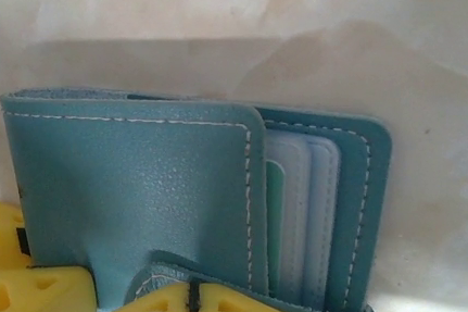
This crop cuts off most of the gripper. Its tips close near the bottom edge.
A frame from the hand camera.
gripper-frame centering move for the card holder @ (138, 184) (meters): 0.012 left, 0.024 up
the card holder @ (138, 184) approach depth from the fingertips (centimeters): 1.2
